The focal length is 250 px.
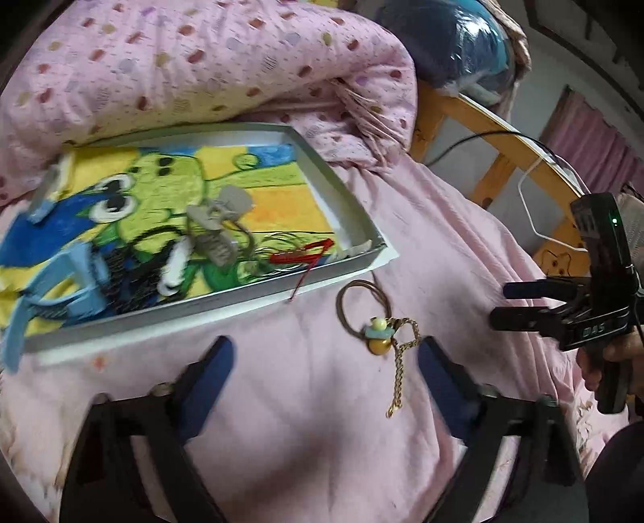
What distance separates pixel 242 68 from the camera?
18.9 centimetres

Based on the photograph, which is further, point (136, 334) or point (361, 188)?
point (361, 188)

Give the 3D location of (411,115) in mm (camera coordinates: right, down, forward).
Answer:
(156, -275, 353)

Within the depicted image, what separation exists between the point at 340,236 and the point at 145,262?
7.34 inches

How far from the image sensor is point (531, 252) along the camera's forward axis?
369mm

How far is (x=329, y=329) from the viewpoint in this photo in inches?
7.25

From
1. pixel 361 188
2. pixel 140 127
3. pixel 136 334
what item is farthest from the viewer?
pixel 361 188

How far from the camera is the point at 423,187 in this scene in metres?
0.39

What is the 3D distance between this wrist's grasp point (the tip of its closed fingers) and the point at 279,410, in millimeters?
58

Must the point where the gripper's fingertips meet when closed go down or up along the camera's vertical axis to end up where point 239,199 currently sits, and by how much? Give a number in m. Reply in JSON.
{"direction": "up", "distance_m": 0.089}

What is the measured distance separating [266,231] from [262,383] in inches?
5.36

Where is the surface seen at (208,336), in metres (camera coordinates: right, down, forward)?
(-0.076, 0.043, 0.148)

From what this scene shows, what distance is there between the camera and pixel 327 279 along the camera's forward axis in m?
0.21

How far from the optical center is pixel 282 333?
0.17m

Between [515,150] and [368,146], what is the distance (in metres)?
0.29

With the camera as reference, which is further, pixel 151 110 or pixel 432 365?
pixel 151 110

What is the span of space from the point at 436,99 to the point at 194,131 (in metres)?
0.47

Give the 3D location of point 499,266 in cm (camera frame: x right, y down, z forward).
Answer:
(26.1, -0.7, 30.0)

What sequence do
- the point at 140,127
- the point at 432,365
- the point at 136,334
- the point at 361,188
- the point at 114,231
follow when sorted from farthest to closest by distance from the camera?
the point at 361,188
the point at 140,127
the point at 114,231
the point at 136,334
the point at 432,365

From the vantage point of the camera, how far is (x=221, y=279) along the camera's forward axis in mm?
178

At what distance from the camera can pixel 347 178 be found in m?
0.35

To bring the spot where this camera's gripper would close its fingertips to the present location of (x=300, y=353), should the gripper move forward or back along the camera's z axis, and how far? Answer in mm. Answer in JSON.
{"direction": "forward", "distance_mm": 33}

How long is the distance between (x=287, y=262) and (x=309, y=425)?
11.2 centimetres

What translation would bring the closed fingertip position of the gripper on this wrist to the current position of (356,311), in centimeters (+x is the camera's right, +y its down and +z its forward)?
(2.8, -0.1, 7.4)

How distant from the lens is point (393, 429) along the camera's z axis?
144 mm

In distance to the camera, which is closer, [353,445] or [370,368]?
[353,445]

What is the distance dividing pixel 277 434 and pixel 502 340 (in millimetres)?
255
